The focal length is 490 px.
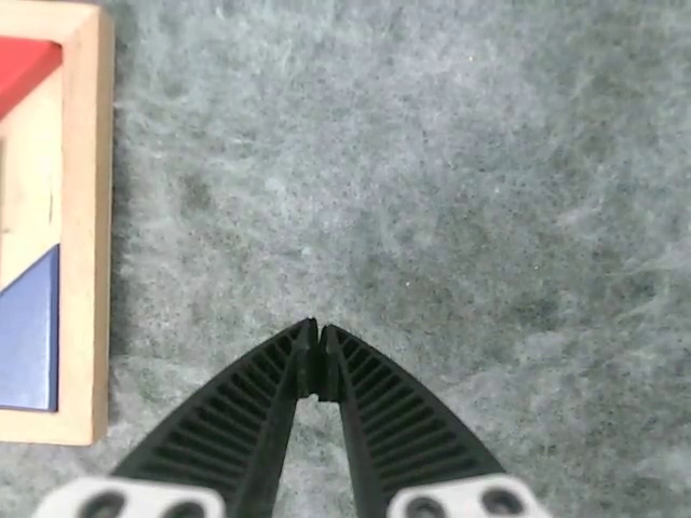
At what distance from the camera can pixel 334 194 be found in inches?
5.69

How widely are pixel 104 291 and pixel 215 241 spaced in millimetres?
35

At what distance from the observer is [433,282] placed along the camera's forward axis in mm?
148

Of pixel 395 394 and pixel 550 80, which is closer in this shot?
pixel 395 394

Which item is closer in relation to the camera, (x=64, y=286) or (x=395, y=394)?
(x=395, y=394)

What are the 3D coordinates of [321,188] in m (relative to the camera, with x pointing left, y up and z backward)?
(0.005, 0.019, -0.144)

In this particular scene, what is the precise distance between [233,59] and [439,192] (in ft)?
0.230

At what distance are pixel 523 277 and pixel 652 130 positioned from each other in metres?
0.056

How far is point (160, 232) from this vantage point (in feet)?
0.476

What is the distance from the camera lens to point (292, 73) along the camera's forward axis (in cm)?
14.0

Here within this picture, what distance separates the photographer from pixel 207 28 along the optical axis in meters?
0.138

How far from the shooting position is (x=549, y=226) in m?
0.145

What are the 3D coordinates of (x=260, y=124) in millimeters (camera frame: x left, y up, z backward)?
(23, 37, -141)

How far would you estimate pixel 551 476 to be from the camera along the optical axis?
6.09 inches

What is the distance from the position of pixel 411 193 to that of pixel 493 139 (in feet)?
0.092

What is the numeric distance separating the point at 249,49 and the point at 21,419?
0.125m

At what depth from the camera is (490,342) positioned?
0.491 ft

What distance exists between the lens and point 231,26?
0.138 m

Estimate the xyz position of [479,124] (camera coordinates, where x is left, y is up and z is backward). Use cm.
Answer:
(-4.1, 3.7, -14.2)

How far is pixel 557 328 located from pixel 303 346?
0.265 feet
